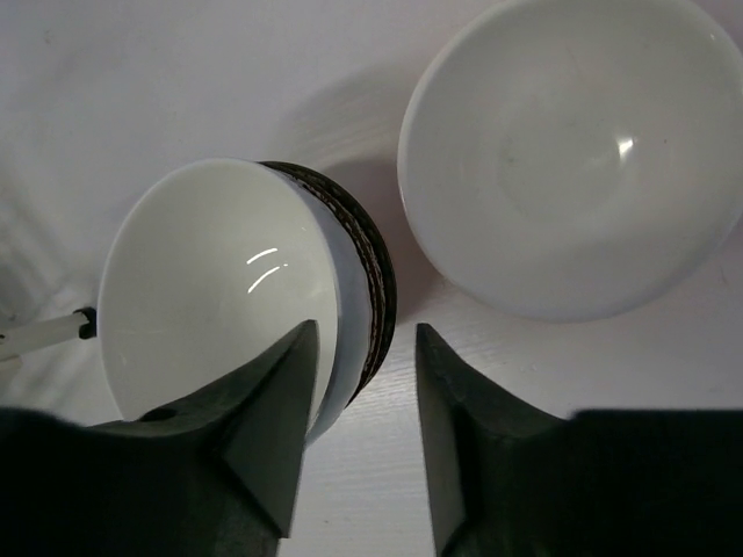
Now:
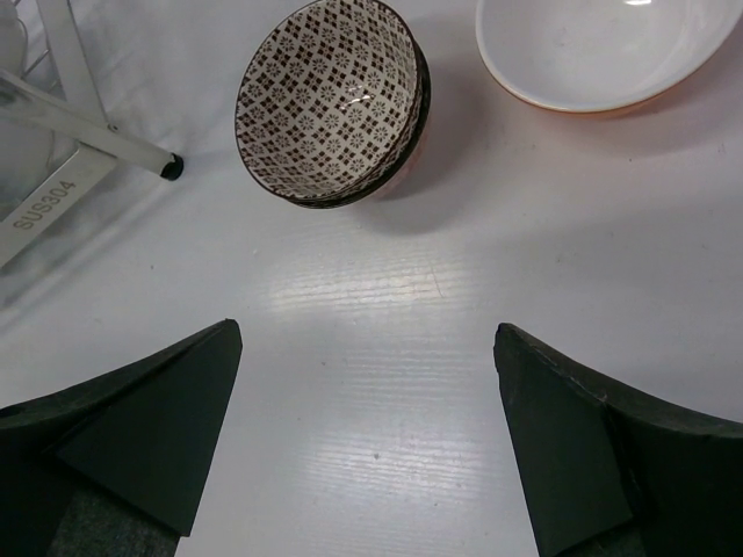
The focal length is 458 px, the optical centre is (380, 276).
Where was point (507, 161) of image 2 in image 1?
[474, 303]
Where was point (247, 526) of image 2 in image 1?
out of view
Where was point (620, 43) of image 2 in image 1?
[587, 150]
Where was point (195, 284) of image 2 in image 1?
hidden
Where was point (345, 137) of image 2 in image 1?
hidden
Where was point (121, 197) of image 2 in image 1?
[44, 357]
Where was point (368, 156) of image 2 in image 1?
hidden
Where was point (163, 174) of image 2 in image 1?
[82, 336]
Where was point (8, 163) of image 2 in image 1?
out of view
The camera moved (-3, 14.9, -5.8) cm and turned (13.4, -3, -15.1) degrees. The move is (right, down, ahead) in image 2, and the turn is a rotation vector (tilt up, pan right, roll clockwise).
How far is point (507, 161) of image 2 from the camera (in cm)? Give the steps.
In image 1: (474, 303)
Lens distortion: small
With the camera's turn undone = (474, 303) rotated by (-13.4, 3, 15.1) degrees = (479, 443)
Disparity in y = 443 - 161 = 282 px
Pixels from centre = 443 - 276 = 167 px
Depth = (focal length × move down - pixels from centre × move ahead) / disparity = (458 × 14.9 - 167 × (-5.8)) / 282 = (6824.2 - (-968.6)) / 282 = 7792.8 / 282 = 27.6 cm
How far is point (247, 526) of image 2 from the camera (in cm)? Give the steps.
In image 1: out of view, so can't triangulate
Estimated depth ≈ 31.5 cm
